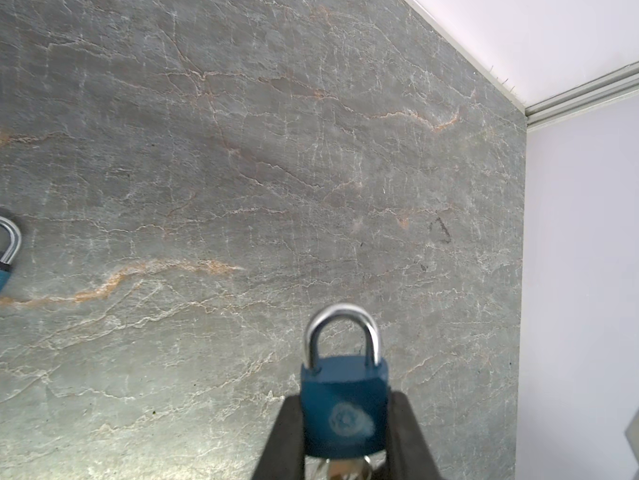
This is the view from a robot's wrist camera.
closer: pixel [164, 34] or the blue padlock at [345, 382]: blue padlock at [345, 382]
farther one between the silver key at [337, 476] and pixel [262, 177]: pixel [262, 177]
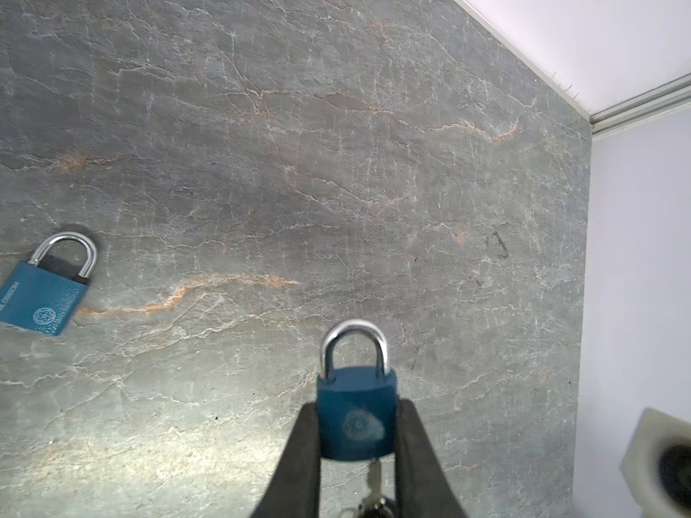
closer: pixel [603, 94] or the silver key at [375, 477]: silver key at [375, 477]
farther one between pixel [631, 145] and the blue padlock at [356, 412]: pixel [631, 145]
